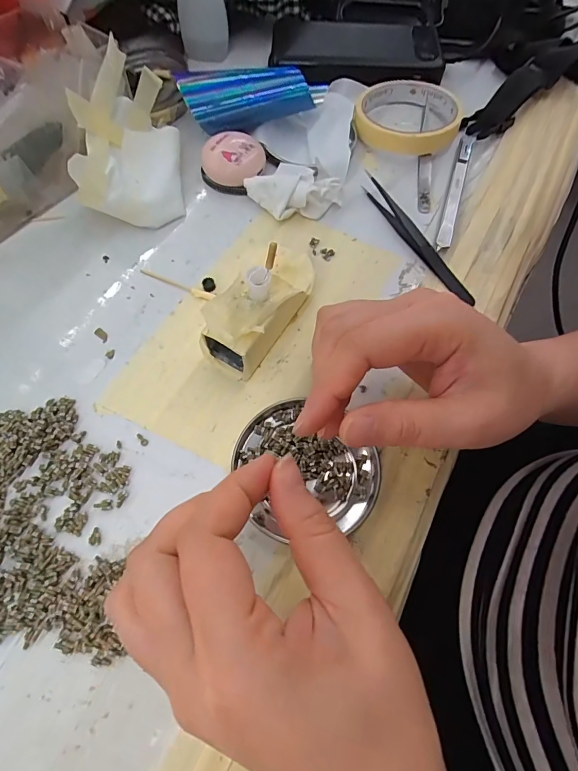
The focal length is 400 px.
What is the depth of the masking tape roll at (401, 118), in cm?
33.9
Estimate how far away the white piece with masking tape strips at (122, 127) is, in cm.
29.0
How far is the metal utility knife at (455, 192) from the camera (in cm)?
31.5
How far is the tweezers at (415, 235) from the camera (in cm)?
29.3
